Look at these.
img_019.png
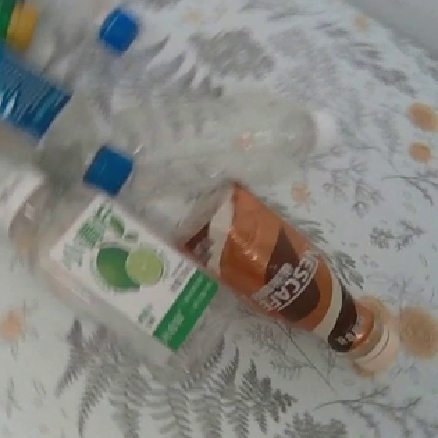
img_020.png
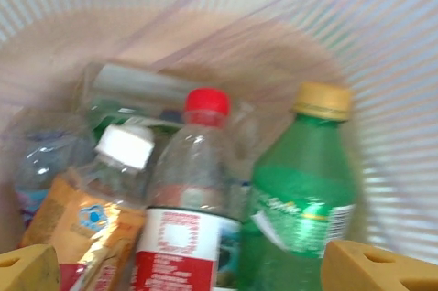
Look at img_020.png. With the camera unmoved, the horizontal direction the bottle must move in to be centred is left.
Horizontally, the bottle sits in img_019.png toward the left.
